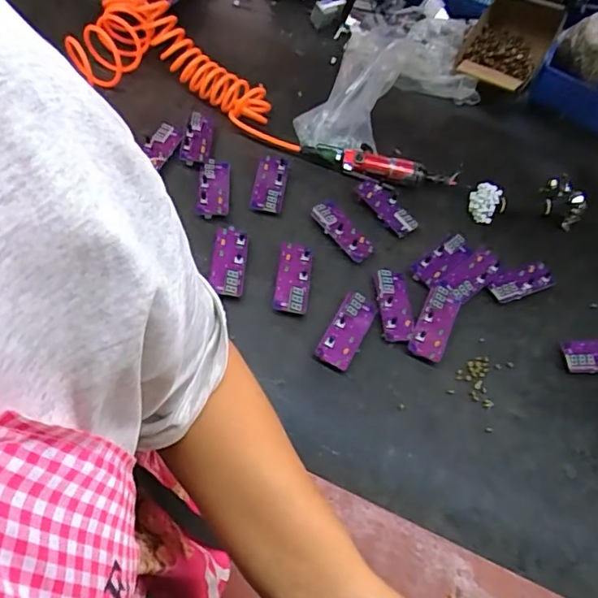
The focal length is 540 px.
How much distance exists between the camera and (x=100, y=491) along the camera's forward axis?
21.0 cm

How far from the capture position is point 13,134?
0.509 feet

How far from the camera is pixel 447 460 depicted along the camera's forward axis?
2.232 ft

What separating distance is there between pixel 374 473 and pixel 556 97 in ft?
2.506

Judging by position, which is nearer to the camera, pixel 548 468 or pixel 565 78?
pixel 548 468

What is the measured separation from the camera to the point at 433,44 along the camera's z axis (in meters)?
1.029

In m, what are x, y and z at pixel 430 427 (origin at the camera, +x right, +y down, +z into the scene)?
(0.173, 0.170, 0.706)

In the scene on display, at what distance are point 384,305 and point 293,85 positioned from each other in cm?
56.5

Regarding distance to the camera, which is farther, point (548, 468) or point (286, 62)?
point (286, 62)

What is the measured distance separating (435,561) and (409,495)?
9.5 centimetres

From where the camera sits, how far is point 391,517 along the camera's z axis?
590 millimetres

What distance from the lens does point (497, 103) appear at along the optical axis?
39.28 inches

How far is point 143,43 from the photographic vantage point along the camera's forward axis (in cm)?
93.2

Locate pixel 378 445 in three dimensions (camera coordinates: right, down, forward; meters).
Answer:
(0.101, 0.186, 0.680)

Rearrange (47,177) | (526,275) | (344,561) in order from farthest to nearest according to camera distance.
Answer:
(526,275)
(344,561)
(47,177)

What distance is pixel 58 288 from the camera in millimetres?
175

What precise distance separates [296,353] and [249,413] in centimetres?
36.8

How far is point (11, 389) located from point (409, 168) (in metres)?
0.809

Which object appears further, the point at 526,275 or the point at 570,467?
the point at 526,275

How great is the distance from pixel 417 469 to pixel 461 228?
16.13 inches

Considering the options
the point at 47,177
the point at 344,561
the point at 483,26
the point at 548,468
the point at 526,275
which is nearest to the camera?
the point at 47,177

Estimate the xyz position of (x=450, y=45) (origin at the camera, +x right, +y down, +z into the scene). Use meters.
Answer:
(0.297, -0.498, 1.052)

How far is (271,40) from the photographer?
1082 mm
